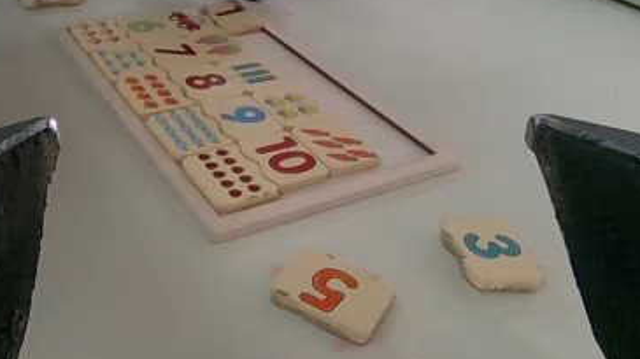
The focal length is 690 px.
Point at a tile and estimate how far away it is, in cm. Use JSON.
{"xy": [339, 296], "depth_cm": 22.2}
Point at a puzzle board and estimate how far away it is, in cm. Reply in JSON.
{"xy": [323, 104], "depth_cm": 34.2}
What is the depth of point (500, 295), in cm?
23.7
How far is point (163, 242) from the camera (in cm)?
24.6
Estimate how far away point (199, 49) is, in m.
0.379
